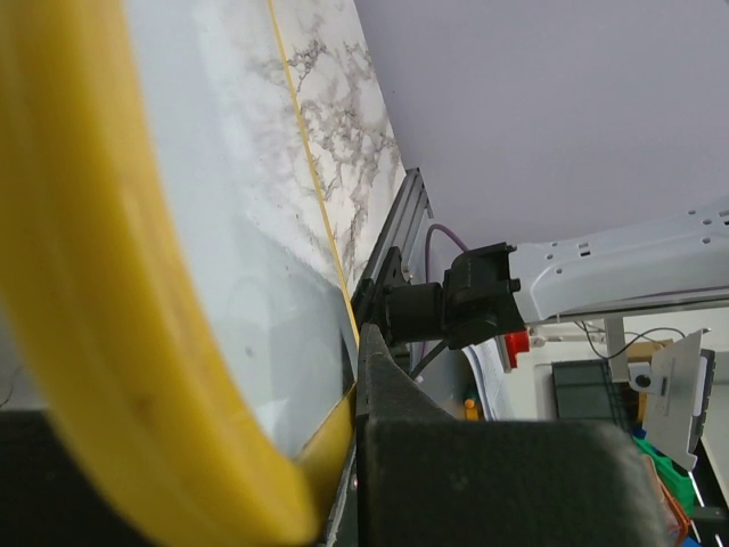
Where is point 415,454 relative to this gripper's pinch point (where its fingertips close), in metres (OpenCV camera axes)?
(0.010, -0.006, -0.116)

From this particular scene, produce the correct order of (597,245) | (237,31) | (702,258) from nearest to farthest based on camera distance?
(237,31) < (702,258) < (597,245)

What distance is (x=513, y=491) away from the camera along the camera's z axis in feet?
0.104

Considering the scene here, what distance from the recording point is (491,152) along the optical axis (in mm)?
669

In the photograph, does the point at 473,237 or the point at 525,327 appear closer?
the point at 525,327

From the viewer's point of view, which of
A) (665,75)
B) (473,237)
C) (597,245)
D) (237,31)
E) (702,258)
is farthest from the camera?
(473,237)

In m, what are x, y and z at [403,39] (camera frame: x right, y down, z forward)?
(0.049, -0.324, 0.599)

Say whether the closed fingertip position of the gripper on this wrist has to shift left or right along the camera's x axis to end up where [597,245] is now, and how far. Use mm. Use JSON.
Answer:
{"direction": "right", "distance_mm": 209}

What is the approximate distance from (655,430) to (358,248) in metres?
0.672

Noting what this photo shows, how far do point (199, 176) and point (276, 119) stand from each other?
0.115m

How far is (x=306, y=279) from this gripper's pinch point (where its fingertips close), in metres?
0.209

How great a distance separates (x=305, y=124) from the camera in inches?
15.38

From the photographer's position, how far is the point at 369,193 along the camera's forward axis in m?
0.518

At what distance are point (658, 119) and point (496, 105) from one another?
0.215 metres

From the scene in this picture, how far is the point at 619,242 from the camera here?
38.0cm

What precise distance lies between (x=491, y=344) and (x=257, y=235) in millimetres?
745

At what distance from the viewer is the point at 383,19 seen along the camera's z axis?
23.21 inches

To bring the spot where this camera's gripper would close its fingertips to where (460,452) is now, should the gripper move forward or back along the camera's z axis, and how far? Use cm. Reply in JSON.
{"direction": "back", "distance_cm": 11.6}

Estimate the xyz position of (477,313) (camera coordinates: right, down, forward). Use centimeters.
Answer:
(10.5, 3.3, 42.4)

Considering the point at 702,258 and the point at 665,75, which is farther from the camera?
the point at 665,75

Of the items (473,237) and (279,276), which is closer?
(279,276)

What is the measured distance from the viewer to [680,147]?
60.8 centimetres

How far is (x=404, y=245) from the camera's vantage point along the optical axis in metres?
0.611

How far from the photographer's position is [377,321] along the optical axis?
1.511 ft

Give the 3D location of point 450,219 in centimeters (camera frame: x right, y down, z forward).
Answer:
(14.0, -10.1, 75.4)

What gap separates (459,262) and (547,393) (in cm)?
208.6

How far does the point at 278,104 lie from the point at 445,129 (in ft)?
1.218
